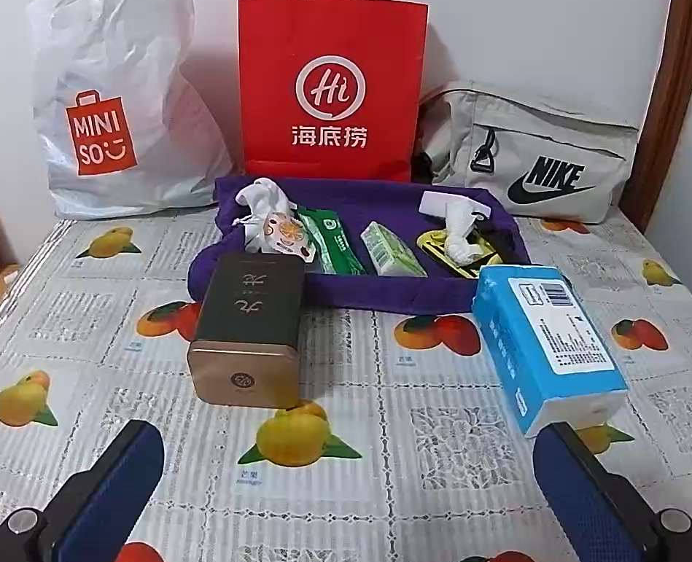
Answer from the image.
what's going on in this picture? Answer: a gripper is reaching over a patterned tablecloth where a tin and a box sit in front of a purple container of small packets, with several bags lined up against the wall.
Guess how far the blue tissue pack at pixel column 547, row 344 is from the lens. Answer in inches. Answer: 13.0 inches
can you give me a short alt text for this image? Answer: a robot gripper facing a table with shopping bags, a purple bin of small items, a tin and a box.
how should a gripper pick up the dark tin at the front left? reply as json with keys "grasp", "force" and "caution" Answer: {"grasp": "close the fingers on two opposite sides of the body", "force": "gentle but firm", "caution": "keep it steady in case the lid is loose"}
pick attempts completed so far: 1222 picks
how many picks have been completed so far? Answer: 1222 picks have been completed so far.
